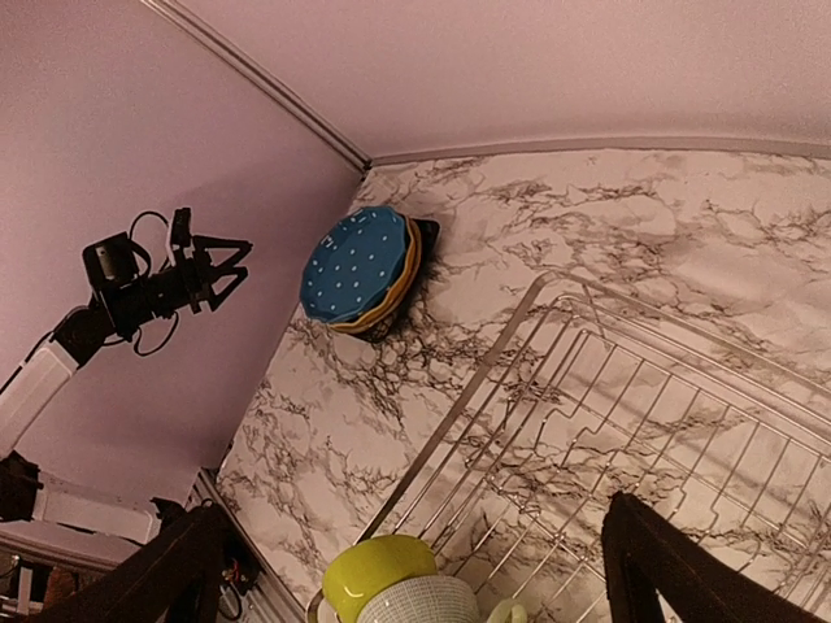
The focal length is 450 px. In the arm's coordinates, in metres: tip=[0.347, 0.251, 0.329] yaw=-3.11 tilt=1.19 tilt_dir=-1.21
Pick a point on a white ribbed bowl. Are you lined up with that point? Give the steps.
White ribbed bowl: pixel (431, 597)
Going straight down, the gripper lands at: (650, 541)
Gap right in the picture ≈ -0.161 m
Gap up in the picture ≈ -0.027 m
Picture right, in the arm's axes = (cos(yaw), sin(yaw)) = (cos(-3.11), sin(-3.11)) = (-1.000, -0.032)
Picture up, in the arm's axes = (-sin(yaw), cos(yaw)) = (0.032, -1.000)
Move = gap right × picture right + gap up × picture up = -0.161 × (-1.000, -0.032) + (-0.027) × (0.032, -1.000) = (0.160, 0.032) m
New position = tip + move = (0.347, 0.251) + (0.160, 0.032) = (0.507, 0.283) m
Length of the move = √(0.160² + 0.032²) = 0.163 m
Lined up (within 0.02 m)? 0.163 ≥ 0.02, so no
